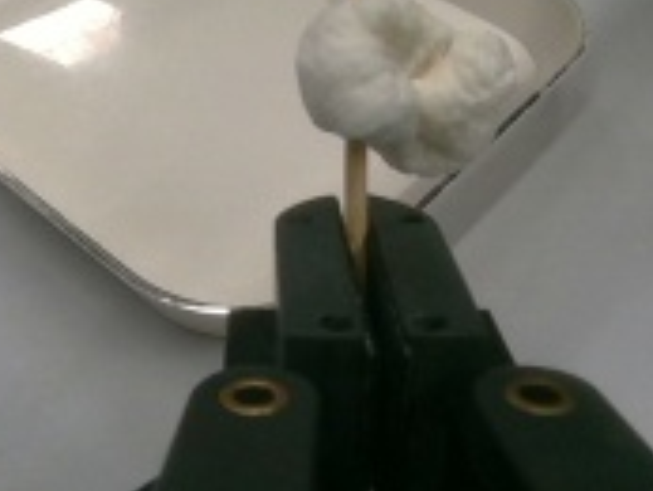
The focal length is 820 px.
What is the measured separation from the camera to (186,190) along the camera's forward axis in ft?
0.613

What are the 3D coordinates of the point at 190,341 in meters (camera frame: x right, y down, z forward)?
(-0.027, 0.019, 0.163)

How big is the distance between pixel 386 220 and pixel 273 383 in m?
0.031

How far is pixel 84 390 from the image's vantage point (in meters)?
0.153

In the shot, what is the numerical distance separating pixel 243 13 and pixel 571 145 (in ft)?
0.319

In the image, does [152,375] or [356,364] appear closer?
[356,364]

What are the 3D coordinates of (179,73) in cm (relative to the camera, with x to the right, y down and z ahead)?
(-3.9, -4.5, 21.2)

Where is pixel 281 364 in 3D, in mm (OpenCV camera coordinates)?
(-5, 11, 79)

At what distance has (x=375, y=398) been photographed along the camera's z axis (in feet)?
0.270

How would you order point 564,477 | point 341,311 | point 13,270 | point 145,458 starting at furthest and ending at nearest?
point 13,270 > point 145,458 > point 341,311 > point 564,477

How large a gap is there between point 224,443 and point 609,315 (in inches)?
5.27

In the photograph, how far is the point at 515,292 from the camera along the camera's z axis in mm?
181

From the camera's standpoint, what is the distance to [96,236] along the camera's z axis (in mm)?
175

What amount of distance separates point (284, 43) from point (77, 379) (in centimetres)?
11.4

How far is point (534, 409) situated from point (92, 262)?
4.87 inches

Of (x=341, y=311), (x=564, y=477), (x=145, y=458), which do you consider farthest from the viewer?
(x=145, y=458)

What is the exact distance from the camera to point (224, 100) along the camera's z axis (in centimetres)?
20.8

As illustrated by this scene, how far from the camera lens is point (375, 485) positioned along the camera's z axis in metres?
0.083

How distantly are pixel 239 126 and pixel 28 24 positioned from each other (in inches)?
2.76

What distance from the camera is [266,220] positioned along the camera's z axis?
18.4 cm

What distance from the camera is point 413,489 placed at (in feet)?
0.253

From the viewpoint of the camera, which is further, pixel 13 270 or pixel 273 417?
pixel 13 270

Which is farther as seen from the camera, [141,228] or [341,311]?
[141,228]
